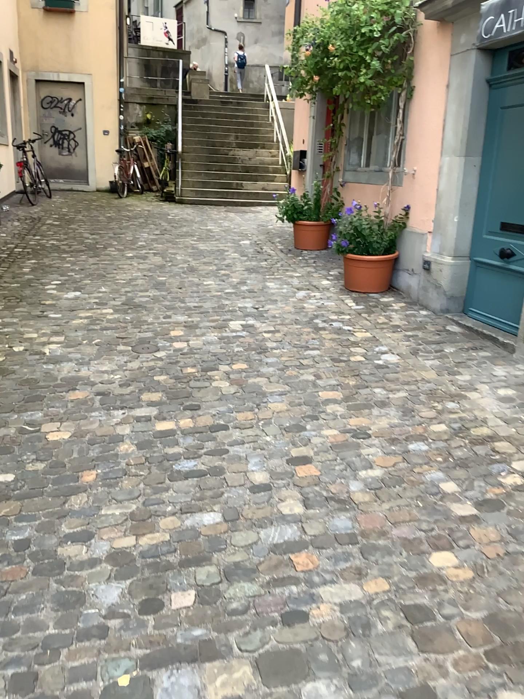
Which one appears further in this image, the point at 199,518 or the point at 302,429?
the point at 302,429

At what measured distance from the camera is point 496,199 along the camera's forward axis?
4418mm

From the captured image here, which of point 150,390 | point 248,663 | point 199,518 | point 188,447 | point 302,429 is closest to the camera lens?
point 248,663

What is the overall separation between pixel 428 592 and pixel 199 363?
2.19 m

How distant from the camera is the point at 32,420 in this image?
3.04m

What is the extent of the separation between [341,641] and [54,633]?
863 mm

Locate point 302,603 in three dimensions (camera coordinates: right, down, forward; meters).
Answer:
(0.14, 0.85, 1.90)

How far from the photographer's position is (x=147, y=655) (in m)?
1.70

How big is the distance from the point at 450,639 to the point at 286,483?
3.16 ft

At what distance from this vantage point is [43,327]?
4285 millimetres

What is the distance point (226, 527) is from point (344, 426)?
1006 millimetres

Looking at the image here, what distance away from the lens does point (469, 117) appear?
16.2 ft

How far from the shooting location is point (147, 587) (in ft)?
6.42

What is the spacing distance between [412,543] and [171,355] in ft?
7.13

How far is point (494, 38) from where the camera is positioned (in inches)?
122

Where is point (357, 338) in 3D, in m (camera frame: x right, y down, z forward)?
(0.71, -0.02, 4.30)

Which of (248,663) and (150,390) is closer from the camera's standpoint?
(248,663)

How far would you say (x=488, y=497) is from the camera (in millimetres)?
2457

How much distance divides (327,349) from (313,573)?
7.23 ft

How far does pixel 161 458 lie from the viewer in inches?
107

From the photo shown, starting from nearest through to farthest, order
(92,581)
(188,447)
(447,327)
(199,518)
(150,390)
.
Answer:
(92,581) < (199,518) < (188,447) < (150,390) < (447,327)

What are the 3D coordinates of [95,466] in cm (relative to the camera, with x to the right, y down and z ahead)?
(-75, 57, 264)
